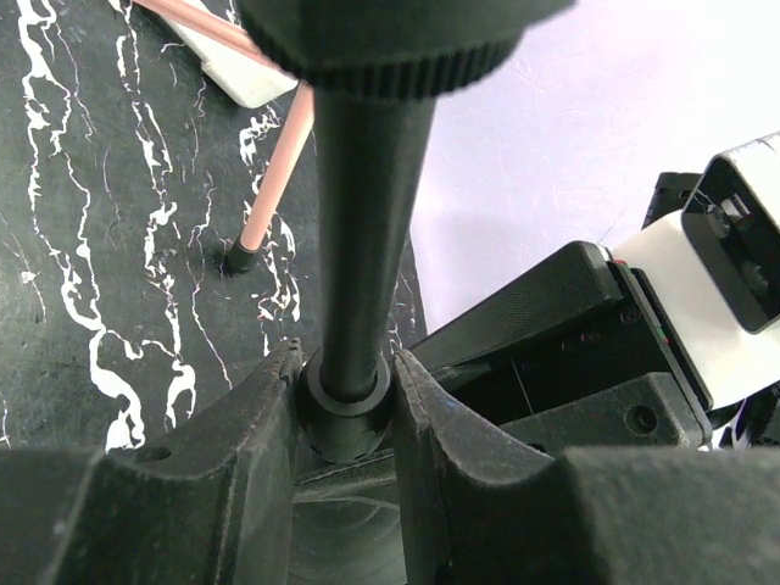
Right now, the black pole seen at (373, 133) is 0.10 m from the gripper tips.
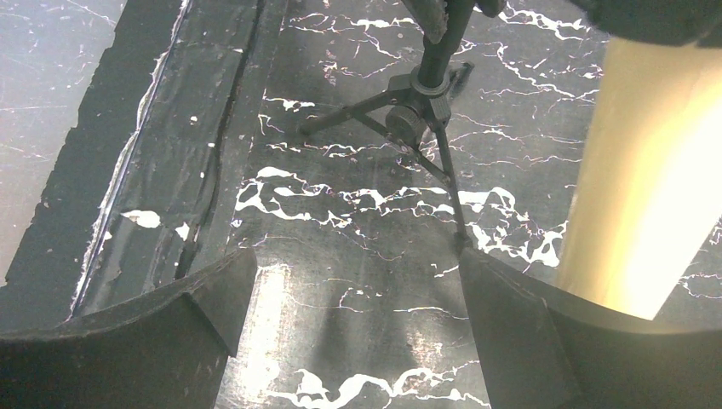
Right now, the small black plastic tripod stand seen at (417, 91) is 0.12 m from the gripper tips.
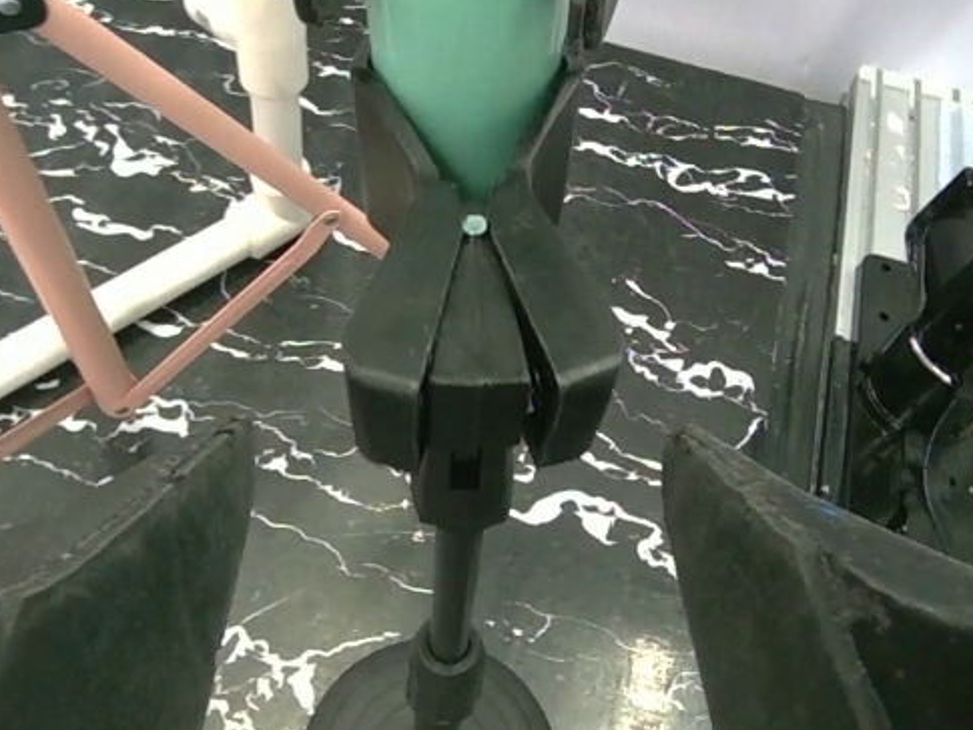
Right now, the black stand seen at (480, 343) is 0.03 m from the gripper tips.
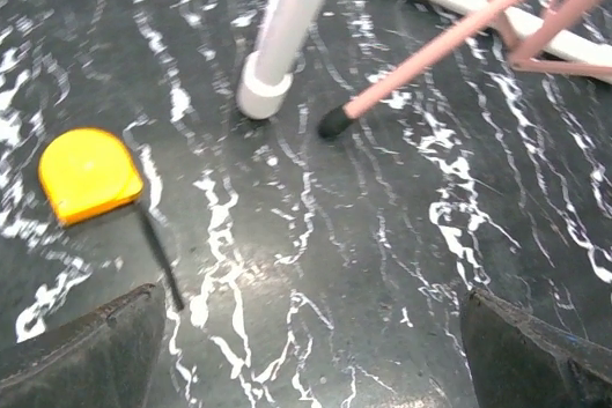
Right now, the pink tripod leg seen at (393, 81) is 0.27 m from the gripper tips.
